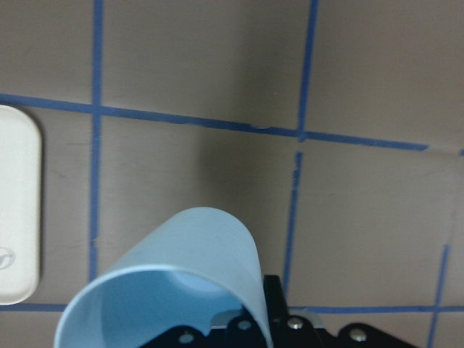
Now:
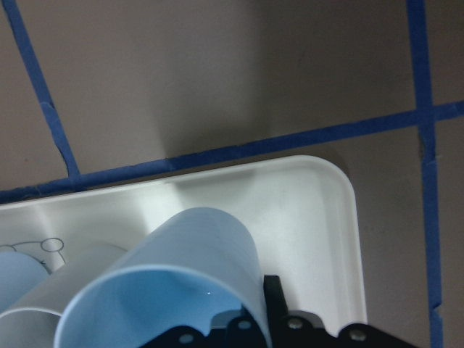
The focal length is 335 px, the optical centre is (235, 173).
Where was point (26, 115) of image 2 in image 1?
out of view
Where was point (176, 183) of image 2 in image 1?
out of view
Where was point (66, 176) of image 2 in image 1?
out of view
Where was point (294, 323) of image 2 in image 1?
on the gripper
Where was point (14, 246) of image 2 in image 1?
out of view
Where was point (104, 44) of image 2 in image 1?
out of view
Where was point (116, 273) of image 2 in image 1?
moved
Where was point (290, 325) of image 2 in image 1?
on the gripper
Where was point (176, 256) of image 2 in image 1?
moved
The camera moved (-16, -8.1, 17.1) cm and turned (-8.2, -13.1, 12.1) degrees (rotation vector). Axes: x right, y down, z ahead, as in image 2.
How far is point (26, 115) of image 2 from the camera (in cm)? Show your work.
Same point in image 1: out of view, so can't triangulate
Estimated depth ≈ 23.0 cm
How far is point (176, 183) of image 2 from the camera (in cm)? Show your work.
Same point in image 1: out of view, so can't triangulate
Estimated depth ≈ 23.6 cm
